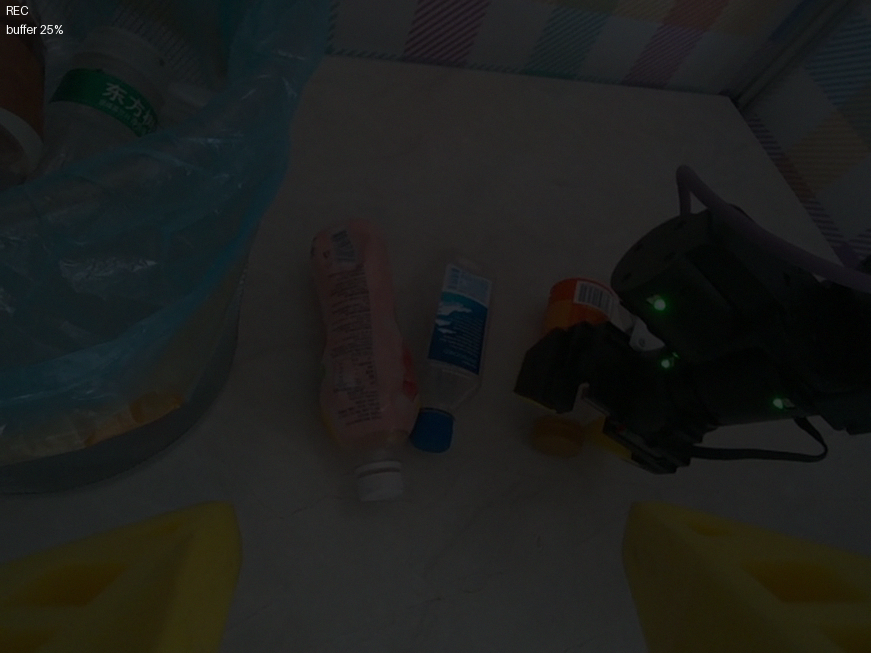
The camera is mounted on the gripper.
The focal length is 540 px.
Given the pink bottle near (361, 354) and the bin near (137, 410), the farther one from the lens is the pink bottle.
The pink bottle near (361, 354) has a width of 6 cm.
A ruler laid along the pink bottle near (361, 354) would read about 21 cm.
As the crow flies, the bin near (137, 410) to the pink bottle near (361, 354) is 21 cm.
